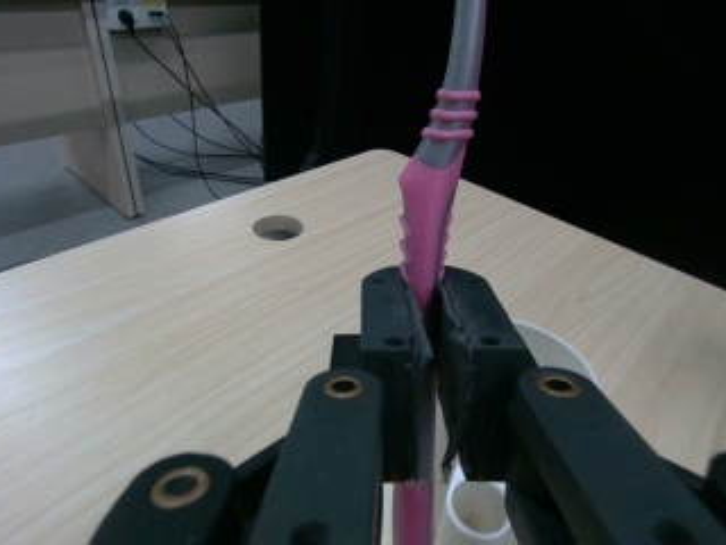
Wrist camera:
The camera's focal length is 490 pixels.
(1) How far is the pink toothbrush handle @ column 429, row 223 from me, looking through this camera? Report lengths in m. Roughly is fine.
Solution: 0.09
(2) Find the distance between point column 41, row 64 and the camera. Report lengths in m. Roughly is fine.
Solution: 1.32
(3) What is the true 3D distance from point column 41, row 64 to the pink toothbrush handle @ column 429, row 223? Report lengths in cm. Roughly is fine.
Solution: 159
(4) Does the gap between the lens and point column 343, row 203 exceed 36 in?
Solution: no
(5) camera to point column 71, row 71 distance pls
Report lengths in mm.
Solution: 1373
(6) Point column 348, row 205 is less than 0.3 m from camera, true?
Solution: no
